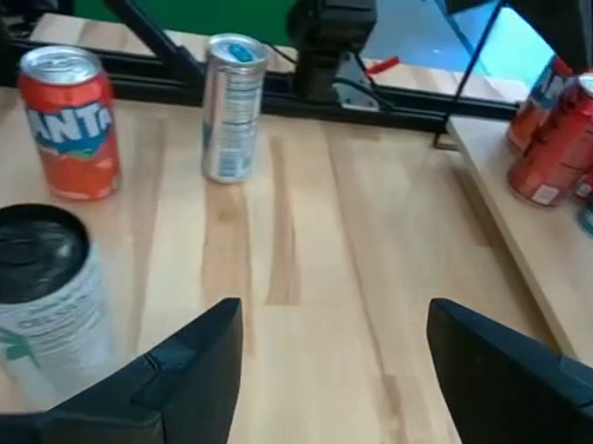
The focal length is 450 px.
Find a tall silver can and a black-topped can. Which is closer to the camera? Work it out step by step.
Tall silver can: at (234, 53), depth: about 37.8 cm
Black-topped can: at (22, 253), depth: about 18.8 cm
Depths: 18.8 < 37.8
Answer: black-topped can
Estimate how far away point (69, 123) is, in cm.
34.1
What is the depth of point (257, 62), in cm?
37.8
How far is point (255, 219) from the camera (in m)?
0.44
